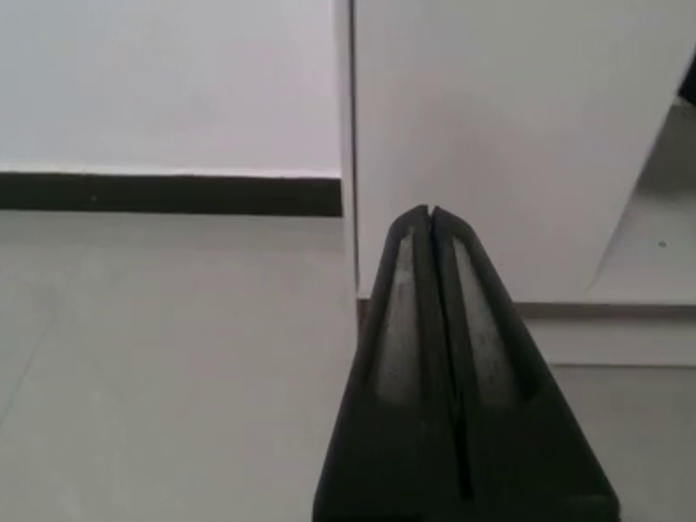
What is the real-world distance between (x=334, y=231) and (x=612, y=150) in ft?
1.340

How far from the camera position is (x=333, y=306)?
671 mm

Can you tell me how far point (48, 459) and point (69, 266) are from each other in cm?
24.2

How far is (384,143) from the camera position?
39.3 centimetres

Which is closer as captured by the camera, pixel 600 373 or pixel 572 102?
pixel 572 102

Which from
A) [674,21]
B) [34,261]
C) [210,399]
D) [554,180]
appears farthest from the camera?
[34,261]

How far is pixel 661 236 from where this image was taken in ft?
1.868

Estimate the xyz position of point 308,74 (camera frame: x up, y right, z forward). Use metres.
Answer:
(0.205, -0.043, 0.627)

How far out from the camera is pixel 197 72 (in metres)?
0.634

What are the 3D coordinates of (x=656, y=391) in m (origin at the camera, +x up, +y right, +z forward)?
(-0.141, 0.335, 0.601)

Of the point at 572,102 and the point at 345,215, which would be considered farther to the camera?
the point at 345,215

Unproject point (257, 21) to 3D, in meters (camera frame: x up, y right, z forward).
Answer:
(0.246, -0.092, 0.586)

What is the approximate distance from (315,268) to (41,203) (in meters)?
0.375

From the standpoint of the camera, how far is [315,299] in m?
0.678

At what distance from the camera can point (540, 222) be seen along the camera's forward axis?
0.445m

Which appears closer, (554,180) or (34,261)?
(554,180)

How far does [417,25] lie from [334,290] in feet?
1.309

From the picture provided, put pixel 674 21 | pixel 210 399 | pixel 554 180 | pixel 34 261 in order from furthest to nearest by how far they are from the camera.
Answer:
pixel 34 261 → pixel 210 399 → pixel 554 180 → pixel 674 21

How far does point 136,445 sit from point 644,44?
560mm

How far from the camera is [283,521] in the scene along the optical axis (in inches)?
20.89

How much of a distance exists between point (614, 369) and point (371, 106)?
0.434 meters

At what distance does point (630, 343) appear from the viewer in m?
0.610

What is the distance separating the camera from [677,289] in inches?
20.94
